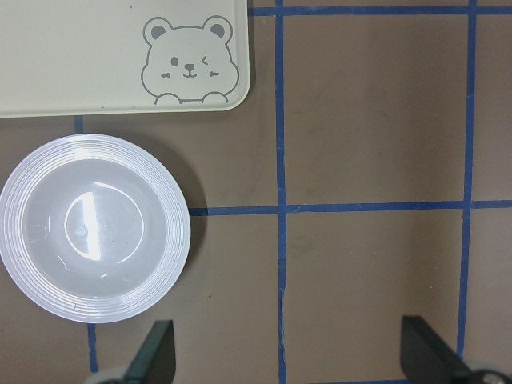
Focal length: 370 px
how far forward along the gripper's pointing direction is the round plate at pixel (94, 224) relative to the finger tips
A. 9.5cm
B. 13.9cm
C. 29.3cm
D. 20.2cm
C. 29.3cm
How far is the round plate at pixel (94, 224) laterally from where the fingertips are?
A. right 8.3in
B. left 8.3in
B. left 8.3in
